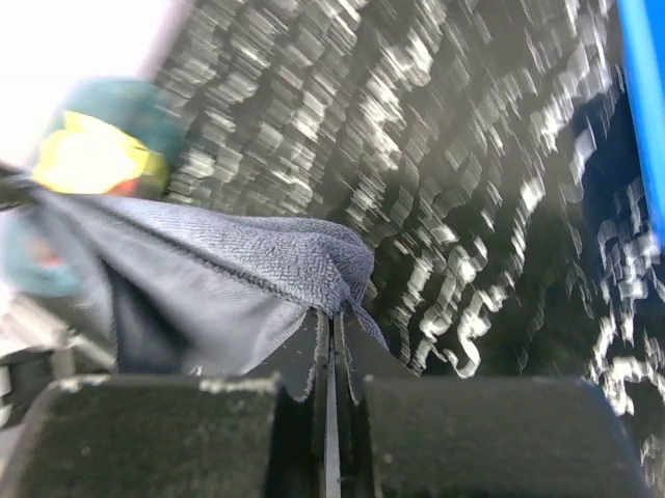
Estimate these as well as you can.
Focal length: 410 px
Relative to the camera, is the spot at pixel (118, 164) nearer than the spot at pixel (547, 63)? No.
Can you tell if the spot at pixel (142, 135) is closer to the camera than the spot at pixel (466, 52)? No.
Which of the spot at pixel (341, 94) and the spot at pixel (113, 40) is at the front, depth-wise? It's the spot at pixel (341, 94).
Tell me how far into the scene the spot at pixel (184, 94) sits, measured from the camera. In cm, please. Roughly is fine. Roughly 72cm from the viewpoint.
How long would a straight line from the spot at pixel (466, 52) to the spot at pixel (113, 40) be in cm? Roughly is fine. About 63cm.
How much distance lies between the spot at pixel (184, 94) and the spot at pixel (547, 63), point to point in cm? Roughly is fine. Just about 58cm.
How far is it from the spot at pixel (341, 94) over to the spot at pixel (118, 164) in cm? Roughly is fine. Close to 36cm.
